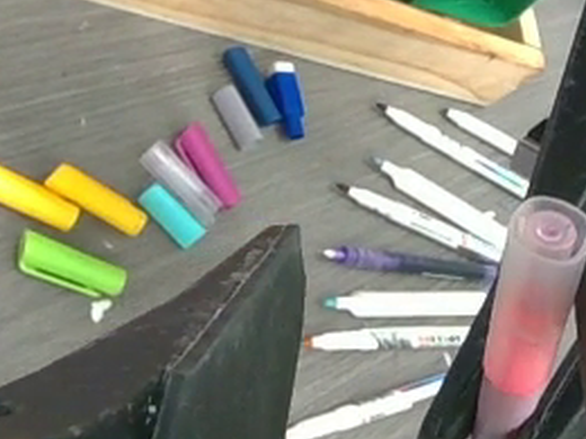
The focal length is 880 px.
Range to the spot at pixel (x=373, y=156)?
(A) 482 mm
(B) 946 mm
A

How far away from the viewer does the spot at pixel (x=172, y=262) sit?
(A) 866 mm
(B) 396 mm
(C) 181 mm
B

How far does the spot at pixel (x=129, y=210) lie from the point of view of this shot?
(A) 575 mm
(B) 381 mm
B

